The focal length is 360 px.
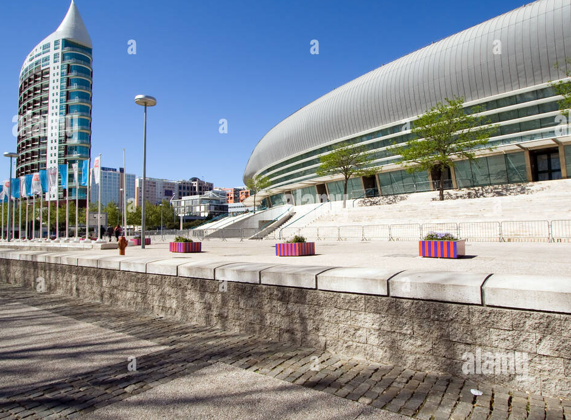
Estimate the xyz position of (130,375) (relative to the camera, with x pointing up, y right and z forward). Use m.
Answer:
(-1.98, -1.82, 4.28)

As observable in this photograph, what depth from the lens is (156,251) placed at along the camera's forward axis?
2020 cm

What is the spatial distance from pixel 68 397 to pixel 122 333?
247 cm

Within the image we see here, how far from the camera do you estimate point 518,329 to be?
10.7 ft

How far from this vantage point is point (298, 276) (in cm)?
501

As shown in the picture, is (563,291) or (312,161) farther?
(312,161)

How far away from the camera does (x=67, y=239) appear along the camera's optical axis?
31326 millimetres

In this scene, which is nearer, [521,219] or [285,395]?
[285,395]

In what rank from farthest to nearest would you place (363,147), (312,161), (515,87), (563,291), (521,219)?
(312,161)
(363,147)
(515,87)
(521,219)
(563,291)

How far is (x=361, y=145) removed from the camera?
57542 mm

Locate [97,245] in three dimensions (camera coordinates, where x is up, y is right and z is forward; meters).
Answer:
(-2.16, -10.89, 21.85)

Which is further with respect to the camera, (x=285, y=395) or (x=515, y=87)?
(x=515, y=87)

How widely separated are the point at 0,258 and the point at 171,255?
630cm

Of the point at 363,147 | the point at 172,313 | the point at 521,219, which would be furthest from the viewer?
the point at 363,147

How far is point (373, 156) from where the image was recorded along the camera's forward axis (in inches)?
2281

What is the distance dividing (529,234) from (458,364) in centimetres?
2208

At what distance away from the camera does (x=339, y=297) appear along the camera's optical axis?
181 inches

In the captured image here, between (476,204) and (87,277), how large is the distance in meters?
29.9

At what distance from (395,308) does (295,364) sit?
145 centimetres

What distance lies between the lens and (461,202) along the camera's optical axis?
1235 inches

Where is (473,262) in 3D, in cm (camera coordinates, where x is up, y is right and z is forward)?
(-139, 499, 895)

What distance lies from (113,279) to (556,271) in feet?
30.8

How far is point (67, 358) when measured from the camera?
497 cm
